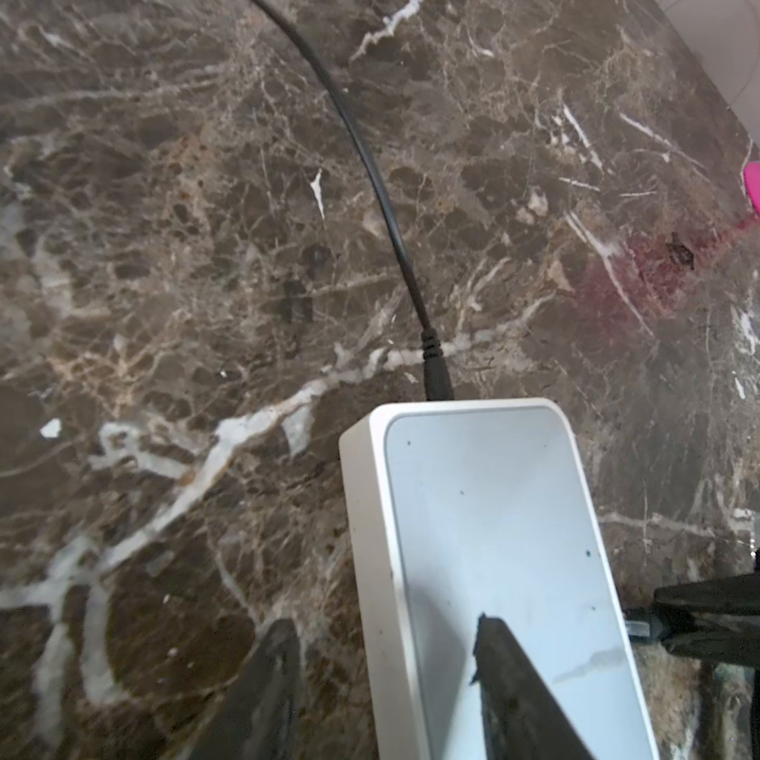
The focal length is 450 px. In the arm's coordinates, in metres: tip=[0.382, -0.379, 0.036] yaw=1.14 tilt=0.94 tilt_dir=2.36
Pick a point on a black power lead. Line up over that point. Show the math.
Black power lead: pixel (434, 380)
Where the gripper would land: (368, 645)
Offset right in the picture: about 0.024 m
Offset up in the picture: about 0.068 m
Picture right, in the arm's axes = (cos(yaw), sin(yaw)) = (cos(1.14), sin(1.14)) = (0.418, 0.909)
Picture up, in the arm's axes = (-sin(yaw), cos(yaw)) = (-0.909, 0.418)
Move = offset right * picture right + offset up * picture up = 0.024 * (0.418, 0.909) + 0.068 * (-0.909, 0.418) = (-0.052, 0.050) m
Goal = tip + move = (0.382, -0.379) + (-0.052, 0.050) = (0.330, -0.329) m
Length of the move = sqrt((-0.052)^2 + 0.050^2) = 0.072 m
Lined up already (within 0.02 m)? 0.072 >= 0.02, so no
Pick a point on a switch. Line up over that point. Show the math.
Switch: pixel (500, 519)
Where the gripper would land: (368, 645)
Offset right in the picture: about 0.033 m
Offset up in the picture: about 0.026 m
Picture right, in the arm's axes = (cos(yaw), sin(yaw)) = (cos(1.14), sin(1.14)) = (0.418, 0.909)
Picture up, in the arm's axes = (-sin(yaw), cos(yaw)) = (-0.909, 0.418)
Move = offset right * picture right + offset up * picture up = 0.033 * (0.418, 0.909) + 0.026 * (-0.909, 0.418) = (-0.010, 0.041) m
Goal = tip + move = (0.382, -0.379) + (-0.010, 0.041) = (0.372, -0.338) m
Length of the move = sqrt((-0.010)^2 + 0.041^2) = 0.042 m
Lined up already (within 0.02 m)? 0.042 >= 0.02, so no
